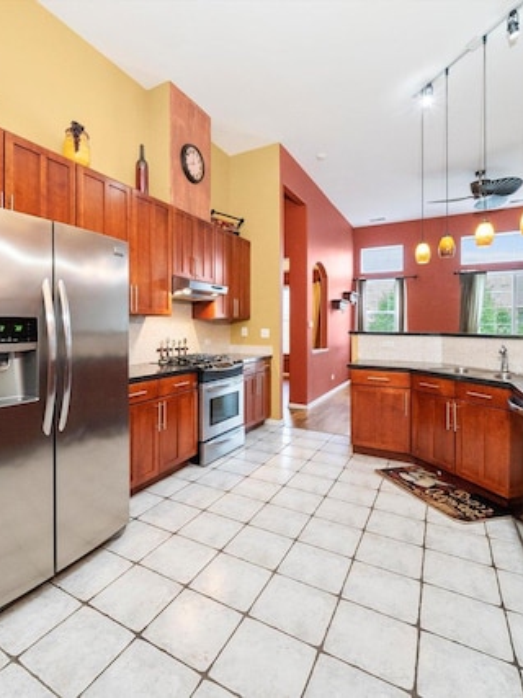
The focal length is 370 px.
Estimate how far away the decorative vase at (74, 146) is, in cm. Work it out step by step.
Opposite edges: (76, 121), (76, 162)
Actual size: about 32.5 cm
Size in pixels = 162 - 121 = 41 px
Depth = focal length * actual size / size in pixels = 370 * 32.5 / 41 = 293.3 cm
